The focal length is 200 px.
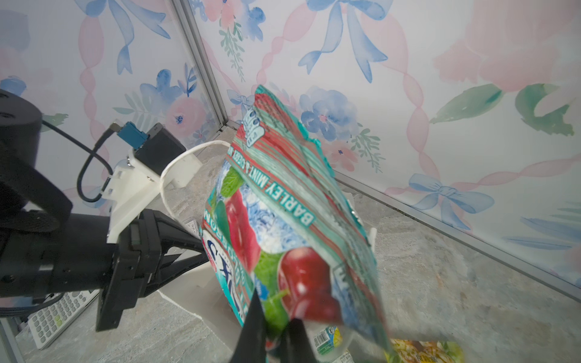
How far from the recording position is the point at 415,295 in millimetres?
409

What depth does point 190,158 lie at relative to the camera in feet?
0.587

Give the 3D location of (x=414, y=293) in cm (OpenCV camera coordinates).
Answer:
(28.1, 21.2, 41.0)

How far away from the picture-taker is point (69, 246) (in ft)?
0.496

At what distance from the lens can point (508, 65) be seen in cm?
26.6

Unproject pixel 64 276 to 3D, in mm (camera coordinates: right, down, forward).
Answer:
(-153, 64, 148)

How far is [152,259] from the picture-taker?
0.165 meters

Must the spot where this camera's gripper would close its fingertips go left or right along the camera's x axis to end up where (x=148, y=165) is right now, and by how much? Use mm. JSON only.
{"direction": "left", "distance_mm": 102}

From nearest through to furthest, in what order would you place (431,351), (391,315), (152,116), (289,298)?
1. (289,298)
2. (431,351)
3. (391,315)
4. (152,116)

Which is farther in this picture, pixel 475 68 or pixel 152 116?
pixel 152 116

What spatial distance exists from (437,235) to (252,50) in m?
0.592

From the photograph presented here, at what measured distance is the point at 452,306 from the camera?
0.393m

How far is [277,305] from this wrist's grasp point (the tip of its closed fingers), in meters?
0.028

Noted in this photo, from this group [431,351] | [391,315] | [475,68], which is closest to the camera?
[475,68]

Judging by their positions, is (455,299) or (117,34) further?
(117,34)

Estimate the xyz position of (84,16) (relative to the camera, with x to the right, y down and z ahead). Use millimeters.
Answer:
(-360, -295, 386)

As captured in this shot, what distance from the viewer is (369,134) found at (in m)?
0.457

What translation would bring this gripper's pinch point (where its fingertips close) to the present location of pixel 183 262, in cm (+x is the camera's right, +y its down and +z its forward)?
(-10.1, 3.3, 13.2)

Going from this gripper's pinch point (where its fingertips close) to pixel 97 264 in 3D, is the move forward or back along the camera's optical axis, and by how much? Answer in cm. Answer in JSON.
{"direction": "forward", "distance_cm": 6.5}

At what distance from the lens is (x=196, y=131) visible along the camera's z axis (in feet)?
2.341

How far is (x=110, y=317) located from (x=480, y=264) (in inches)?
24.52

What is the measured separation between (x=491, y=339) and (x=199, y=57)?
2.895 ft

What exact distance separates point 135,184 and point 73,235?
0.054 meters

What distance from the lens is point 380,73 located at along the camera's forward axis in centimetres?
36.1

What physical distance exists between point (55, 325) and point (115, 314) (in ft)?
1.567

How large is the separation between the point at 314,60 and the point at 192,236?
386mm

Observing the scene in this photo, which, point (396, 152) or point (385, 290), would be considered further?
point (396, 152)
